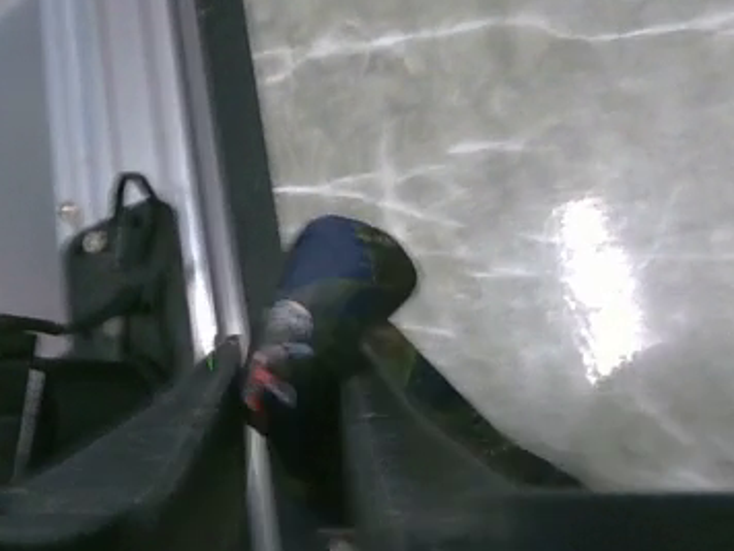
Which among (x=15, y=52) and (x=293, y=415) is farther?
(x=15, y=52)

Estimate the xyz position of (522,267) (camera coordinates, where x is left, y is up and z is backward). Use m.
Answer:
(-0.050, 0.003, -0.268)

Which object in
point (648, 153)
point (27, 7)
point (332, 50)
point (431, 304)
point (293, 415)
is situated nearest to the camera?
point (293, 415)

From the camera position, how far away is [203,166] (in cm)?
35.7

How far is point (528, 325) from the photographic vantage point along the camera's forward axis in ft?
0.86

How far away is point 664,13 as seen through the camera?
0.829 ft

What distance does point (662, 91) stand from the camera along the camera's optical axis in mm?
250

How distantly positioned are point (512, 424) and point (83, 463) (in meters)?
0.19

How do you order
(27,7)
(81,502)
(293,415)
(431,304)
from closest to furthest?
(81,502) < (293,415) < (431,304) < (27,7)

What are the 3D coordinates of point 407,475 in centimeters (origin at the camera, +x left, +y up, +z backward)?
(-0.4, -2.1, -8.6)

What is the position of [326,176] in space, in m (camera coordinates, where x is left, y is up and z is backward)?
(0.016, 0.039, -0.317)

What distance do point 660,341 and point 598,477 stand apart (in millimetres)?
44

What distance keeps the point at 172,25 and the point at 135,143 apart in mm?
58

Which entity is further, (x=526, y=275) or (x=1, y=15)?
(x=1, y=15)

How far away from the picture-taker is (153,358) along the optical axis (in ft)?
1.12

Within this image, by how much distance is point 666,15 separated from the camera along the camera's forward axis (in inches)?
9.92

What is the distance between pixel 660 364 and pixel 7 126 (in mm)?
370

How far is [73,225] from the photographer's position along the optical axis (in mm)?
395

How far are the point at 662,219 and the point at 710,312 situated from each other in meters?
0.03

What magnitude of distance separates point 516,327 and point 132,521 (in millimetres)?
209

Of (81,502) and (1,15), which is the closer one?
(81,502)

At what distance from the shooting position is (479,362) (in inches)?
10.68

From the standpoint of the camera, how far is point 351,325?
0.14 meters
